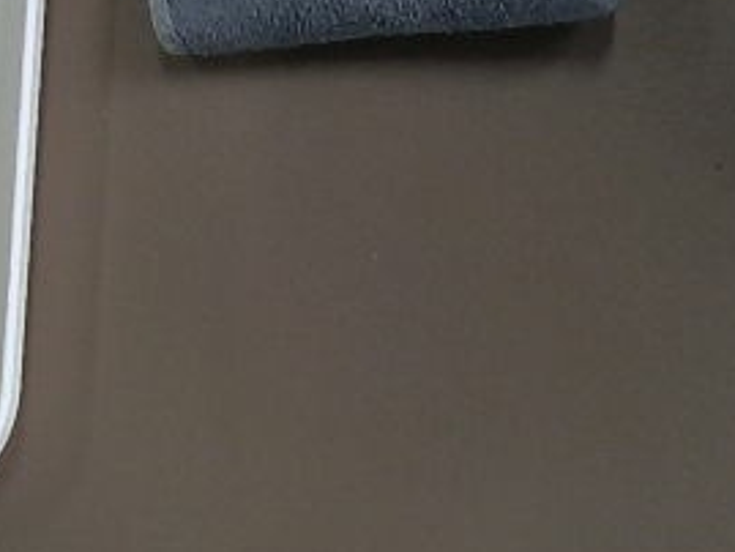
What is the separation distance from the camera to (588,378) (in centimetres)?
30.5

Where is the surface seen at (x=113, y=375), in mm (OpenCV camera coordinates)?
(-69, 27, 340)

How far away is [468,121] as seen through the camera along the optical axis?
32.3cm

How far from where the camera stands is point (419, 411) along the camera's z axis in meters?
0.315

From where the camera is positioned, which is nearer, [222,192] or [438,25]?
[438,25]

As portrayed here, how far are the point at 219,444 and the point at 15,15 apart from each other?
140 millimetres

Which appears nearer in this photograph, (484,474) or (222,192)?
(484,474)

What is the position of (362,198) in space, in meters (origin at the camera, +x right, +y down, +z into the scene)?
(-0.001, -0.020, 0.328)

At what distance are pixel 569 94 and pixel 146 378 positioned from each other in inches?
5.24

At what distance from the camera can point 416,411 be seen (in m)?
0.315

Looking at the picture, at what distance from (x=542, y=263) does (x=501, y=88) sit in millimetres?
46

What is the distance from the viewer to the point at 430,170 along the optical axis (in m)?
0.324

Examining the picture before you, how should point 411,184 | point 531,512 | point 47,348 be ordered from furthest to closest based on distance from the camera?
point 47,348 > point 411,184 > point 531,512

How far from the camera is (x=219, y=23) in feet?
1.098

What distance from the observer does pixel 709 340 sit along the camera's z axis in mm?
299

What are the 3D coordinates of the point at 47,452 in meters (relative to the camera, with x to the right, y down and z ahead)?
(-0.087, 0.048, 0.342)

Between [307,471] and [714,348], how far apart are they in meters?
0.105

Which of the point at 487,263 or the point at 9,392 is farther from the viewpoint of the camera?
the point at 9,392

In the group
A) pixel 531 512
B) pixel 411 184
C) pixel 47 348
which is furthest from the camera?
pixel 47 348

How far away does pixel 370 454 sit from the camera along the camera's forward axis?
0.317 meters

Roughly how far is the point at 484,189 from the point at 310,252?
0.048 m

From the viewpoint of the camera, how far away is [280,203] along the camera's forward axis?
334 mm

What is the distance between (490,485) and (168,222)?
0.367 ft
